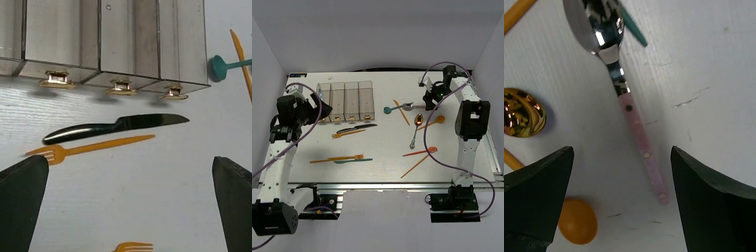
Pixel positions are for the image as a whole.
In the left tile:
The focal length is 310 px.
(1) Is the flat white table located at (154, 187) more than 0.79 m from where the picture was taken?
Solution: No.
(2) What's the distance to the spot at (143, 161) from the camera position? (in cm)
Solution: About 42.0 cm.
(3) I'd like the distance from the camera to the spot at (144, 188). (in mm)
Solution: About 417 mm.
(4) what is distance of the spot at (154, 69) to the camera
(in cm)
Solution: About 38.5 cm.
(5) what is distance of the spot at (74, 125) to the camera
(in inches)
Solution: About 14.9 in.
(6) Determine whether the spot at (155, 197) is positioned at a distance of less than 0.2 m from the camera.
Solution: No.
